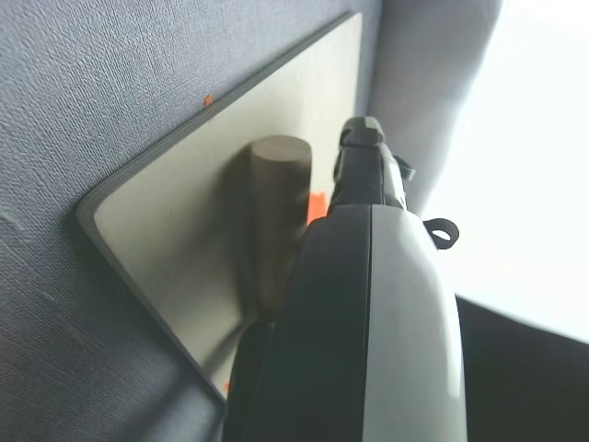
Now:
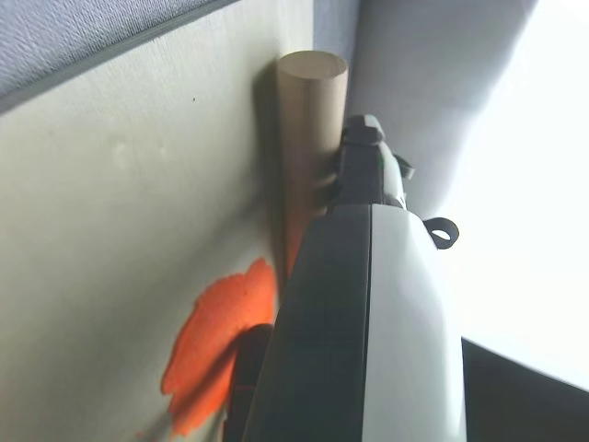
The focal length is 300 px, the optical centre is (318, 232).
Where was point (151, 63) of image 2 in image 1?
[310, 54]
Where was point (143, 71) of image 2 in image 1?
[308, 57]
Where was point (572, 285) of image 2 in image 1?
[549, 238]
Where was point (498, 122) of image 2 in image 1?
[478, 107]
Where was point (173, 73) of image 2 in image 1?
[314, 60]
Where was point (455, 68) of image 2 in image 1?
[445, 68]
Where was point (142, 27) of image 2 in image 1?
[304, 39]
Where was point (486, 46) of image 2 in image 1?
[465, 53]
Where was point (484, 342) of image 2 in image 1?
[484, 302]
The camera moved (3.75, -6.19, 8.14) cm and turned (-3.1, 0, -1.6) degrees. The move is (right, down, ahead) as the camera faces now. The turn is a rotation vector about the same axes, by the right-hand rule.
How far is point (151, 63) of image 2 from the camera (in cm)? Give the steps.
In image 1: (310, 54)
Lens distortion: small
Corrected for the turn = (310, 54) rotated by (3.1, 0, 1.6) degrees = (315, 31)
Disparity in x = 315 - 151 = 164 px
Pixels from centre = 315 - 318 = -3 px
Depth = (focal length · move right - pixels from centre · move ahead) / disparity = (300 · 3.75 - (-3) · 8.14) / 164 = (1125 - (-24.42)) / 164 = 1149.42 / 164 = 7.0 cm
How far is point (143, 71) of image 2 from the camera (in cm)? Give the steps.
In image 1: (308, 57)
Lens distortion: small
Corrected for the turn = (308, 57) rotated by (3.1, 0, 1.6) degrees = (313, 34)
Disparity in x = 313 - 143 = 170 px
Pixels from centre = 313 - 318 = -5 px
Depth = (focal length · move right - pixels from centre · move ahead) / disparity = (300 · 3.75 - (-5) · 8.14) / 170 = (1125 - (-40.7)) / 170 = 1165.7 / 170 = 6.9 cm
